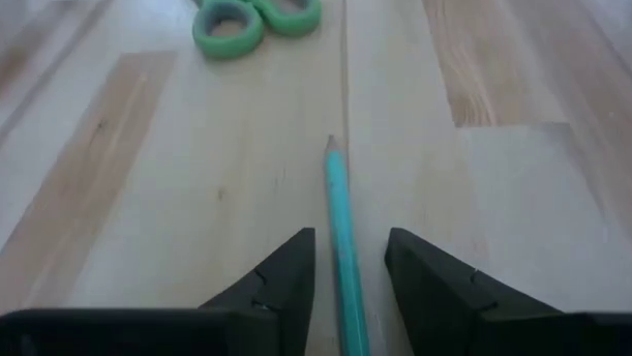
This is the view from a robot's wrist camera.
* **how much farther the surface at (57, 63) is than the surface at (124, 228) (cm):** 5.6
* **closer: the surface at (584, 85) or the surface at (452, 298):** surface at (452, 298)
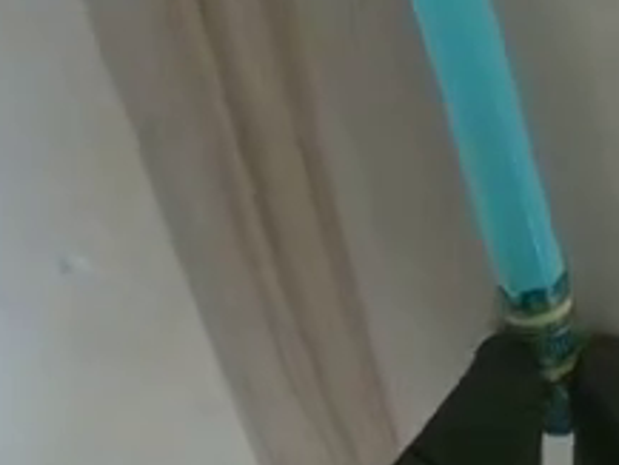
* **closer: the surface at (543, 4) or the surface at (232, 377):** surface at (543, 4)
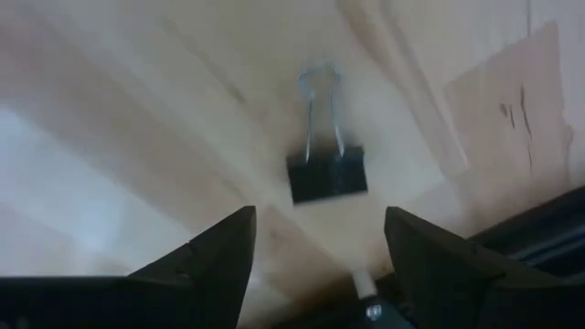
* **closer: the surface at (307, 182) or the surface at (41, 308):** surface at (41, 308)
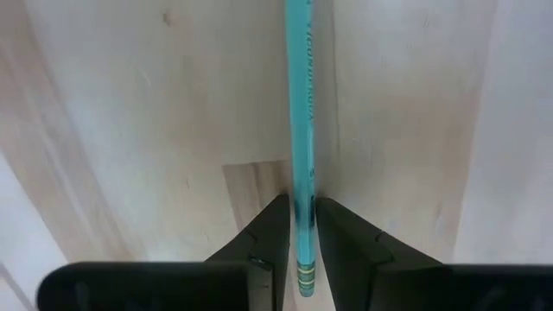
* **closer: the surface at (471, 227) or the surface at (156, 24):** surface at (156, 24)
